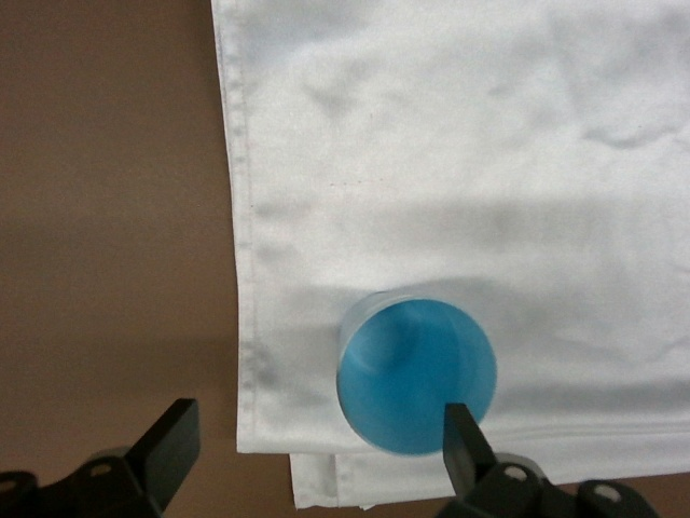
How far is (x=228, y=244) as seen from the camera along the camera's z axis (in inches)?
10.41

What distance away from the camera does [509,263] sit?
10.73 inches

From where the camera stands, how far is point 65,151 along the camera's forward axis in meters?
0.25

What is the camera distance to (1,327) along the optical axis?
0.26 m

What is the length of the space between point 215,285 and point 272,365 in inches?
2.46

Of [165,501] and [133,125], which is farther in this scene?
[133,125]

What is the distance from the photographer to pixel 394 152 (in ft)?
0.86

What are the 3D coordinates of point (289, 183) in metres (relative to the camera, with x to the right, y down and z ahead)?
(-0.036, -0.049, 0.259)

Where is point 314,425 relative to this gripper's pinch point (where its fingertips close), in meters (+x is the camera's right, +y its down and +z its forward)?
(-0.011, 0.041, 0.102)

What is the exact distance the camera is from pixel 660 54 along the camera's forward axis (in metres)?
0.26

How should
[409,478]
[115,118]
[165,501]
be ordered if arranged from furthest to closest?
[409,478] → [115,118] → [165,501]

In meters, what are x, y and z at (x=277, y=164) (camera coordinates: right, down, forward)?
(-0.043, -0.061, 0.257)

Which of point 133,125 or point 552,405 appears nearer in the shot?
point 133,125

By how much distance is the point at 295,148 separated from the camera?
25.6cm

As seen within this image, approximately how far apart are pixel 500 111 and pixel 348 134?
9.7cm

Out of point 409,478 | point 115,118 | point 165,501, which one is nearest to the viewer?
point 165,501

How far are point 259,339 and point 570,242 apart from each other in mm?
213

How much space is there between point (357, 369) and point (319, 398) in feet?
0.10

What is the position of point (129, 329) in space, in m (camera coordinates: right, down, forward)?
(-0.140, 0.042, 0.266)

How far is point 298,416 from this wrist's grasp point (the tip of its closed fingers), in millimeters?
109

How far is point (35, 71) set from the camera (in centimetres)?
24.8

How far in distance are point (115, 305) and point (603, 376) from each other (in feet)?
1.06

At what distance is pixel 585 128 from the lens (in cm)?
26.7

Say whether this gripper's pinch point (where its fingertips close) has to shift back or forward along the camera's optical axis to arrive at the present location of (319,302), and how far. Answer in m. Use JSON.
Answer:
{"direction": "forward", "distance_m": 0.104}

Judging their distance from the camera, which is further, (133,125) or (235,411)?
(235,411)

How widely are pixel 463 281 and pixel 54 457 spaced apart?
291 mm

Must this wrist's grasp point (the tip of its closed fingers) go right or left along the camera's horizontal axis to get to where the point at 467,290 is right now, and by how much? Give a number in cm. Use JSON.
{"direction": "right", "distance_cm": 8.8}
